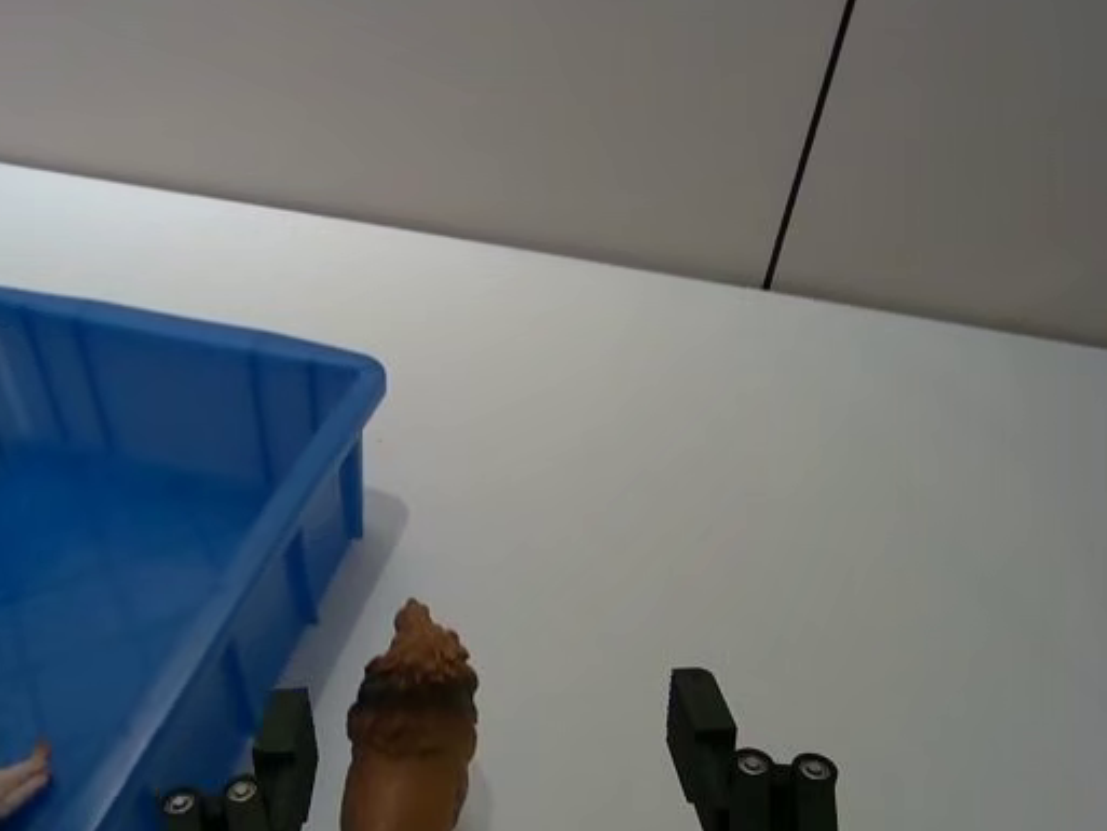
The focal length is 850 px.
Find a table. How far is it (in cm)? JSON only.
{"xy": [752, 467], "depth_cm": 38.9}
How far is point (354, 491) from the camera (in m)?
0.322
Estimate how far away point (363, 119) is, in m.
0.529
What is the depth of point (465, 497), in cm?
36.6
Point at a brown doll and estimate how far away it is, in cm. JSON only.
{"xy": [406, 754], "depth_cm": 20.9}
